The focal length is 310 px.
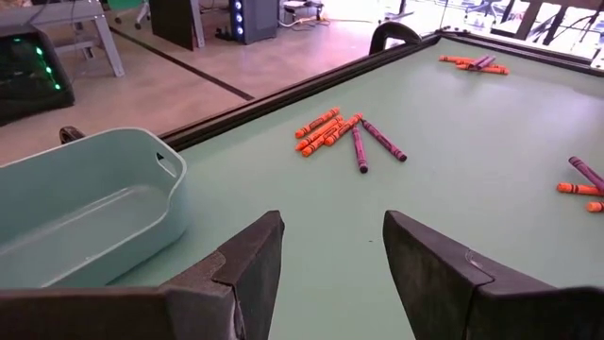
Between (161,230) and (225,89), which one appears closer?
(161,230)

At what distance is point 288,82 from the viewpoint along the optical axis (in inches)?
81.19

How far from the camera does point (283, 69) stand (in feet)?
7.335

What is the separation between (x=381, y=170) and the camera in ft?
1.068

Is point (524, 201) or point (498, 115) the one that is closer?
point (524, 201)

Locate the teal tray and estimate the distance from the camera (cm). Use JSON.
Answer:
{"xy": [85, 217], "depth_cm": 26.1}

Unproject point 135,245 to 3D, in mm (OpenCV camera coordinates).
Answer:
(-115, 49, 206)

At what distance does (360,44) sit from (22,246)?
2.822 metres

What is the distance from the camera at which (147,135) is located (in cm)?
25.0

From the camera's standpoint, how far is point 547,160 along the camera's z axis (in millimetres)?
346

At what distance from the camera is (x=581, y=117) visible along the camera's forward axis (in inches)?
16.81

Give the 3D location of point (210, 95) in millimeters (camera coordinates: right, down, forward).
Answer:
(-588, -484, 1913)

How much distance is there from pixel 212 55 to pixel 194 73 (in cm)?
35.7

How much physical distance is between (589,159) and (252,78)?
198.2cm

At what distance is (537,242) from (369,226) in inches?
5.61

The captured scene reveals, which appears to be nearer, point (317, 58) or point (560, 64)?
point (560, 64)

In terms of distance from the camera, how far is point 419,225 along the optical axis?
92 millimetres

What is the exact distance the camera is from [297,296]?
215 millimetres
